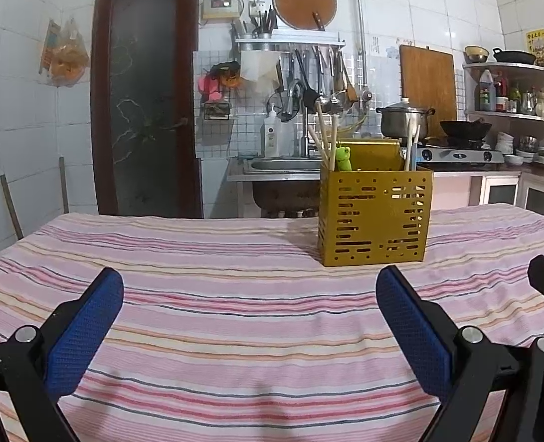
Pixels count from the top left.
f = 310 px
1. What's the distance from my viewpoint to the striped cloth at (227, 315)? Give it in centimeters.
29.7 cm
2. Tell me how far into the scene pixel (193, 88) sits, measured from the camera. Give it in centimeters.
151.2 cm
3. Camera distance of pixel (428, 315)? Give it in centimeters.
8.0 cm
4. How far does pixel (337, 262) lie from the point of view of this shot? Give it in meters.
0.412 m
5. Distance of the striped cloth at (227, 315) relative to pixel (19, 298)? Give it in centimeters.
24.0 cm
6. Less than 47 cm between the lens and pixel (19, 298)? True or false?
true
